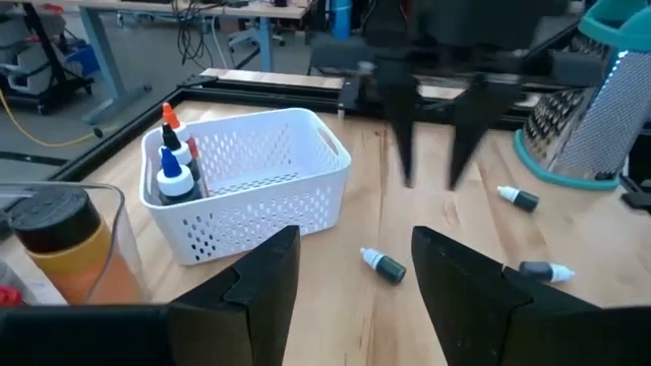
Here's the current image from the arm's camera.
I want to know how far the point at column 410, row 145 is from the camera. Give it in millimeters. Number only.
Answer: 231
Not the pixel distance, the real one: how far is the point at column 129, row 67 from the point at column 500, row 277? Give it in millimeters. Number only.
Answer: 3802
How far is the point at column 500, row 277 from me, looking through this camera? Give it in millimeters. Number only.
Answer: 69
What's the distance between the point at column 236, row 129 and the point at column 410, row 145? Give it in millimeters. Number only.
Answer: 252
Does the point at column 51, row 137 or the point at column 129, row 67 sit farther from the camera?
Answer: point at column 129, row 67
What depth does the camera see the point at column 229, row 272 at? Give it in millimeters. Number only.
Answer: 73
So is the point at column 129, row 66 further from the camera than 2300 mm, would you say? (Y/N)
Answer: Y
